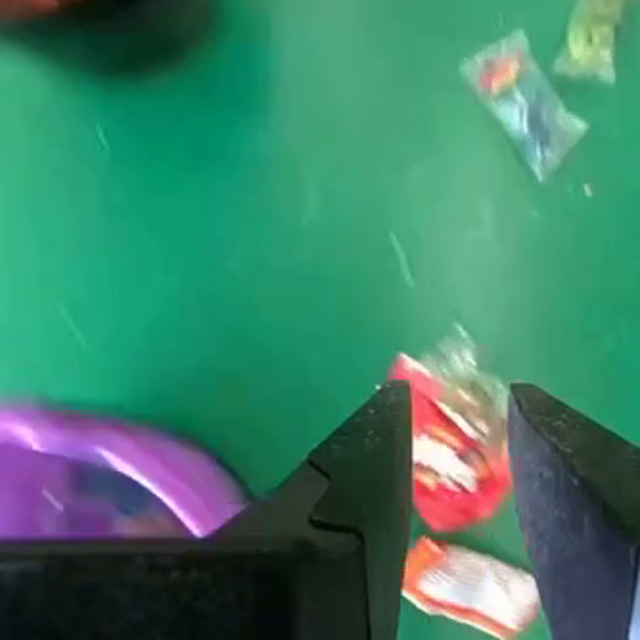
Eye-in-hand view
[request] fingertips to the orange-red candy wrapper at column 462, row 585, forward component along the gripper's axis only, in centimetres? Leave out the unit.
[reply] 15.0
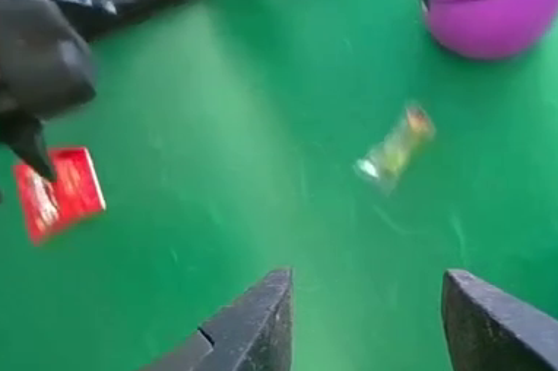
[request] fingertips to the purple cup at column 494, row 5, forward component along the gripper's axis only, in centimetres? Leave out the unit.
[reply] 25.4
